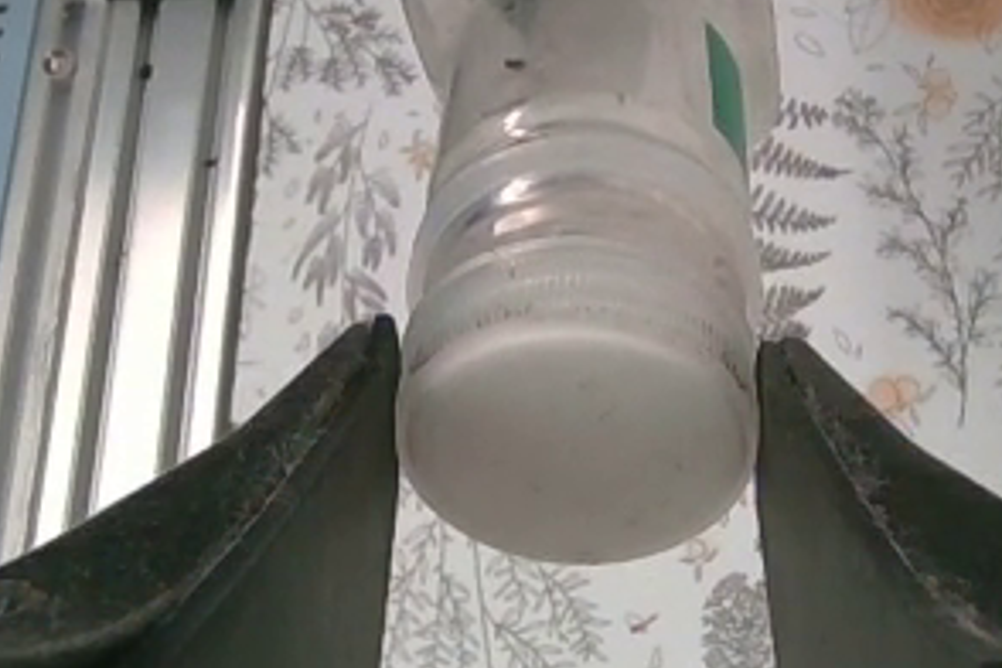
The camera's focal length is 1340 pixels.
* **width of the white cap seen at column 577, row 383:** 36 mm
